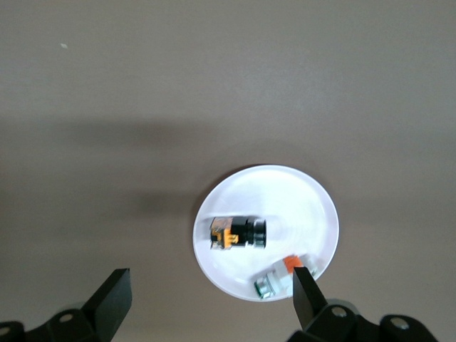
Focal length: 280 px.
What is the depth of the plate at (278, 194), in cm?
35.2
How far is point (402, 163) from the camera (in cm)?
35.2
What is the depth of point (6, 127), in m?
0.319
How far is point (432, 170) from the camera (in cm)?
35.6
